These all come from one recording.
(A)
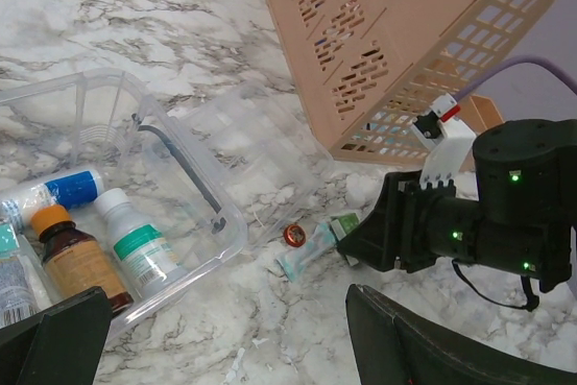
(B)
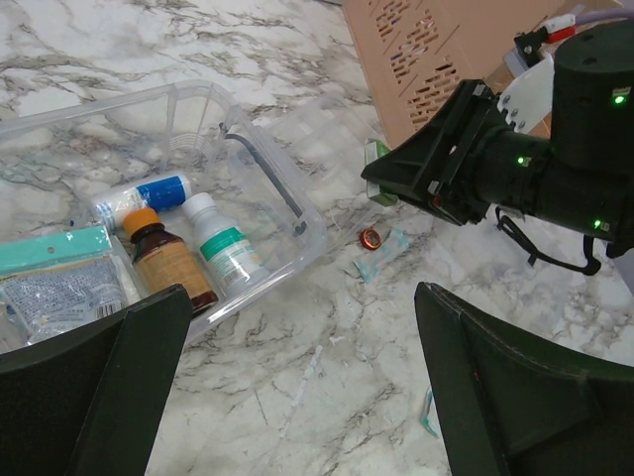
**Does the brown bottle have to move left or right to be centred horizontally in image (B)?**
Right.

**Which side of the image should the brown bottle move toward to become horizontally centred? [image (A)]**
Right.

